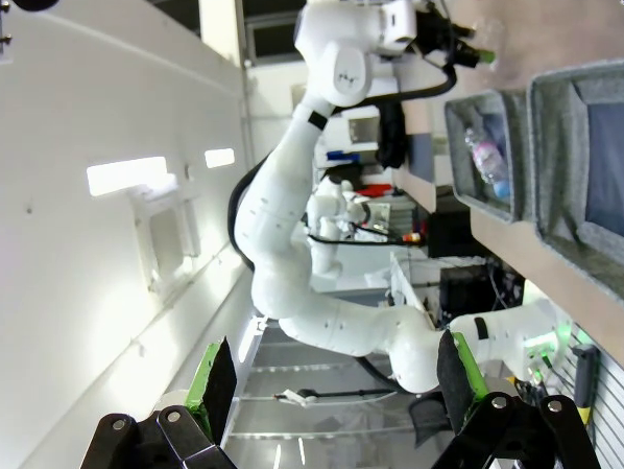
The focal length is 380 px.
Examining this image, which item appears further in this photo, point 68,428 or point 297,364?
point 297,364

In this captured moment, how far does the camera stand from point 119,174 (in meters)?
2.260

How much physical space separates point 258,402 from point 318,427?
2.436 feet

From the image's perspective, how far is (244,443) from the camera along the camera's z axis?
3.306m

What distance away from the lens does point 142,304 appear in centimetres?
240.9

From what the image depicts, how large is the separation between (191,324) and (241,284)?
1.401 meters

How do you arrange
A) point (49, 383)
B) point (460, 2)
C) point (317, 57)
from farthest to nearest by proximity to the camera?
point (49, 383) > point (460, 2) > point (317, 57)

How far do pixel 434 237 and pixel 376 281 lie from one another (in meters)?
1.099

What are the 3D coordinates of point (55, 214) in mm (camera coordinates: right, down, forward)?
(-1303, -108, 1656)

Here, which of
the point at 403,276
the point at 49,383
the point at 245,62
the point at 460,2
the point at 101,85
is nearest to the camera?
the point at 460,2

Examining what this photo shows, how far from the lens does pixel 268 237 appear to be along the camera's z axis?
0.629m

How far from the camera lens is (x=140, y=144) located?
2.520 m

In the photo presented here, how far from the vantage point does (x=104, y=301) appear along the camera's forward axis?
201.0 cm

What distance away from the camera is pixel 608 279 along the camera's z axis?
0.324m

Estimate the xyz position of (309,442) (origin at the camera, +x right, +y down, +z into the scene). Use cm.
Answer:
(-1.6, 193.8, 323.9)

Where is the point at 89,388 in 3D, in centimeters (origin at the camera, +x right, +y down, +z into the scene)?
(-122.4, 84.0, 174.9)

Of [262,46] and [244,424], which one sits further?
[262,46]

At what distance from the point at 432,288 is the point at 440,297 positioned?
0.582 ft

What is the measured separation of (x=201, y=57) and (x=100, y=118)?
194.1cm

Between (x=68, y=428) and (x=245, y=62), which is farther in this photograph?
(x=245, y=62)

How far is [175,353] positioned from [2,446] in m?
1.702

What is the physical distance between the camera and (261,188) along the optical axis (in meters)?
0.622

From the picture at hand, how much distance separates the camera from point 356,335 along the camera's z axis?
2.455 ft
